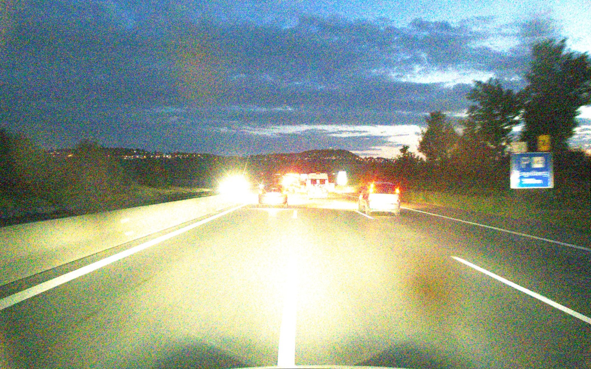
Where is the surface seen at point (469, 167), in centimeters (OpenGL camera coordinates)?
(1601, 130, -4702)

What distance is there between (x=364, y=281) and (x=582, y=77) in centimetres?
3241

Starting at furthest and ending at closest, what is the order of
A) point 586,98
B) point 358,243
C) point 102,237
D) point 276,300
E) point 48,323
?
point 586,98 → point 358,243 → point 102,237 → point 276,300 → point 48,323

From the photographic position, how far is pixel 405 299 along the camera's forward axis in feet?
21.9

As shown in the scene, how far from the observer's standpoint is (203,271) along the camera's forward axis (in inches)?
335

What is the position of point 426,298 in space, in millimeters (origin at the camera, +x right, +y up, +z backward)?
(1693, -1504, -6682)

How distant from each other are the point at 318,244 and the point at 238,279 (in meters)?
4.92

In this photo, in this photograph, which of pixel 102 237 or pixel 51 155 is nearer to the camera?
pixel 102 237

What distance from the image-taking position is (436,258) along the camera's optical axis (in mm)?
10267

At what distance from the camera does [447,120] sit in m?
61.0

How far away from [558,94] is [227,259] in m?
32.0

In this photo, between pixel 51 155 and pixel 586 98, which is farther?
pixel 51 155

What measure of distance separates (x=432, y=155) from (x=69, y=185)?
44.7 metres

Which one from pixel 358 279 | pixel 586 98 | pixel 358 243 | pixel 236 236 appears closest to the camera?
pixel 358 279

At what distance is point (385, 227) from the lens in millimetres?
17771

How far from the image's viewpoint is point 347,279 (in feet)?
26.1

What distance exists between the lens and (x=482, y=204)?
29.6 meters

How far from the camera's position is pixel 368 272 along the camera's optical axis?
8.67 metres

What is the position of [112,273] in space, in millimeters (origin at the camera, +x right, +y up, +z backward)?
(-3063, -1435, -8102)

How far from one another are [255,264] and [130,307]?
344cm

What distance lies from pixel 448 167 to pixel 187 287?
4612 cm

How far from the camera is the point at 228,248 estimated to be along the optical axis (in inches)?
456

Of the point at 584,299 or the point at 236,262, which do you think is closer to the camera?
the point at 584,299
